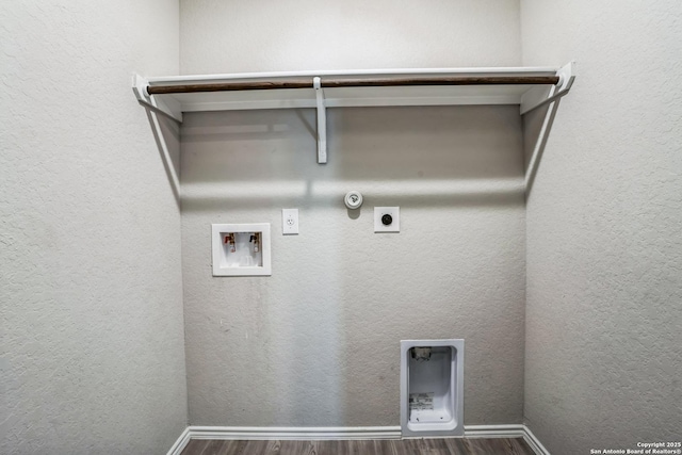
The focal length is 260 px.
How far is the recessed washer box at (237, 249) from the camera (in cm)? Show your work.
Edges: (211, 249), (271, 249)
True size ≈ 30.0 cm
Size in pixels = 271 - 211 = 60 px
Depth = focal length * true size / size in pixels = 260 * 30.0 / 60 = 130.0 cm
